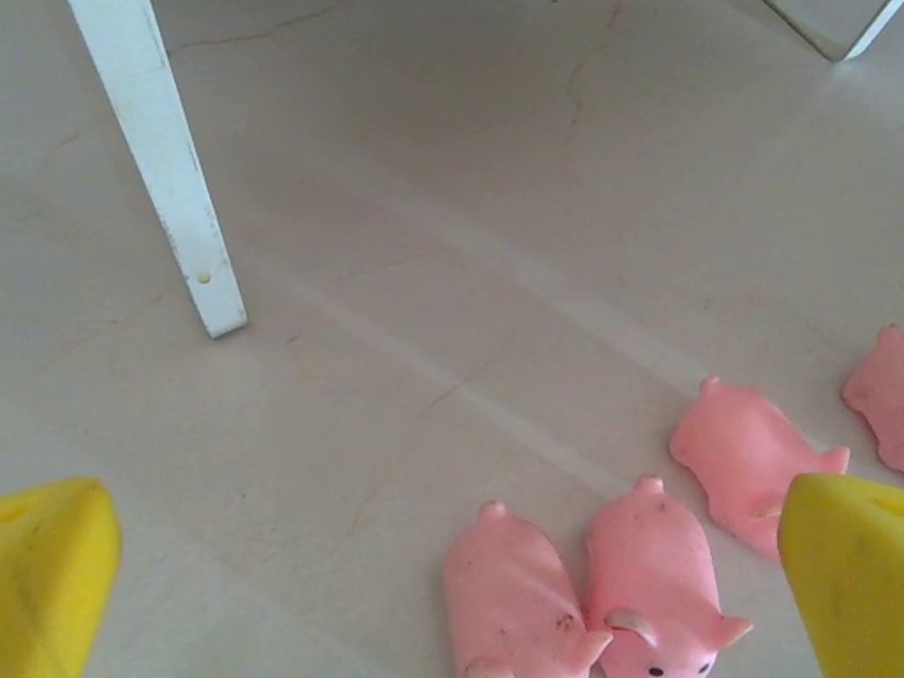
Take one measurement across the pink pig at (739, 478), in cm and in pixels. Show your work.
Actual size ≈ 3.3 cm
Edges: (713, 520), (781, 415)
Size in pixels = √((781 - 713)² + (520 - 415)²) = 125 px
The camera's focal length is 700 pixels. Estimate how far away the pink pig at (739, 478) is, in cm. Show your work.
Distance from the camera = focal length · actual size / size in pixels = 700 · 3.3 / 125 = 18.5 cm
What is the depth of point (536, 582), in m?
0.154
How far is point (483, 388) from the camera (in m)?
0.204
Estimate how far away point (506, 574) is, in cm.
15.4
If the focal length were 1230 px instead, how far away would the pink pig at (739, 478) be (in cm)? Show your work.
Distance from the camera = focal length · actual size / size in pixels = 1230 · 3.3 / 125 = 32.5 cm
